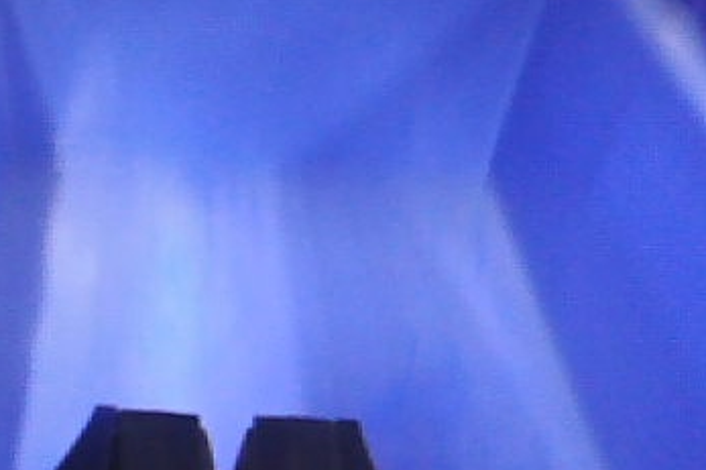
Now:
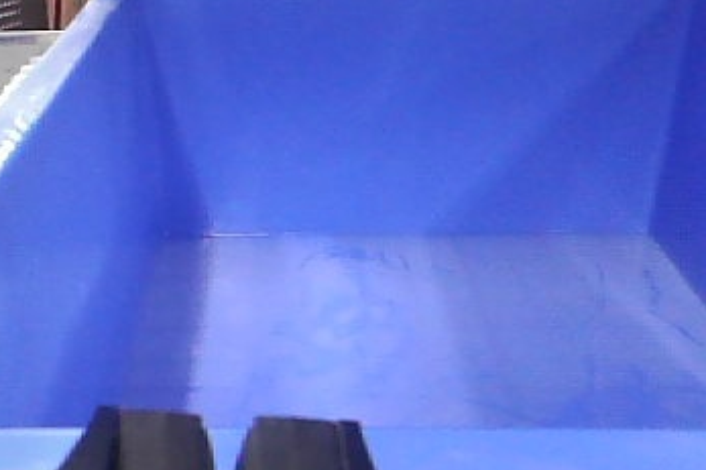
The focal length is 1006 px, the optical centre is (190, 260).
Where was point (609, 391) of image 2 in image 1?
[422, 377]
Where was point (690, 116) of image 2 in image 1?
[534, 88]
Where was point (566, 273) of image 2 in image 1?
[402, 229]
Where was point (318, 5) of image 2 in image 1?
out of view
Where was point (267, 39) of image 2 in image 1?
out of view
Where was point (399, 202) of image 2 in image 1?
[251, 140]
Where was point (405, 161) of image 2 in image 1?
[259, 103]
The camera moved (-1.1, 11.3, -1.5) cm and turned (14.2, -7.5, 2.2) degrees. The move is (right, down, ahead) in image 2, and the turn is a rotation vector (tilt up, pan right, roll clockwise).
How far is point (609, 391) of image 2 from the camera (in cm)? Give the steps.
Same point in image 1: (422, 377)
Lens distortion: small
Without the rotation = (422, 377) rotated by (-14.2, 7.5, -2.2) degrees = (596, 641)
Shift in y = 641 - 391 = 250 px
Pixels from centre = 641 - 260 = 381 px
Depth = (focal length * move down - pixels from centre * move ahead) / shift = (1006 * 11.3 - 381 * (-1.5)) / 250 = (11367.8 - (-571.5)) / 250 = 11939.3 / 250 = 47.8 cm
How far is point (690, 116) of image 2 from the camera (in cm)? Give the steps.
Same point in image 1: (534, 88)
Lens distortion: small
Without the rotation = (534, 88) rotated by (-14.2, 7.5, -2.2) degrees = (681, 321)
Shift in y = 321 - 116 = 205 px
Pixels from centre = 321 - 260 = 61 px
Depth = (focal length * move down - pixels from centre * move ahead) / shift = (1006 * 11.3 - 61 * (-1.5)) / 205 = (11367.8 - (-91.5)) / 205 = 11459.3 / 205 = 55.9 cm
